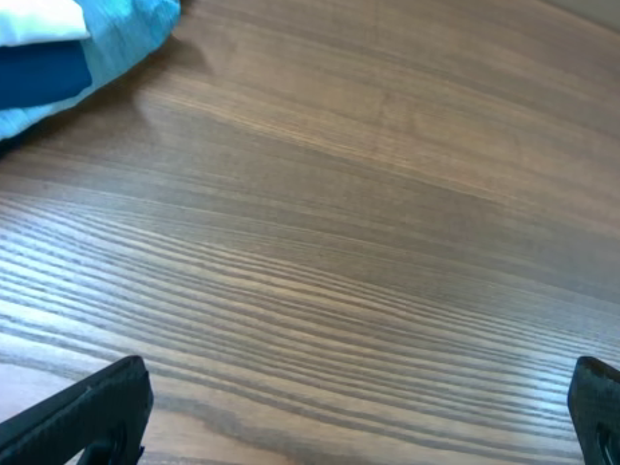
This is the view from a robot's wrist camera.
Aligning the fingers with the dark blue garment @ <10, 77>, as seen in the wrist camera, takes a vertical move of thirty-four millimetres up.
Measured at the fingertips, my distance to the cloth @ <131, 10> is three hundred seventy-eight millimetres.
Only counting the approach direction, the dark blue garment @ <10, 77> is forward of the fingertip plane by two hundred thirty-three millimetres.
